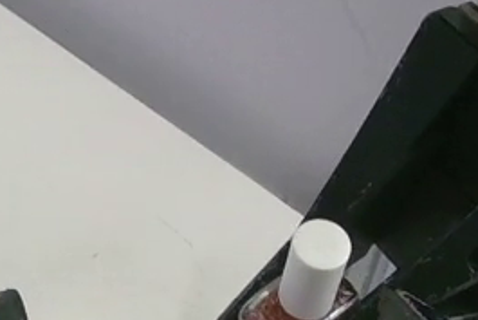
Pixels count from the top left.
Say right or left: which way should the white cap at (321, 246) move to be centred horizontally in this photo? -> left
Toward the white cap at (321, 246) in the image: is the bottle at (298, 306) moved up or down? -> up
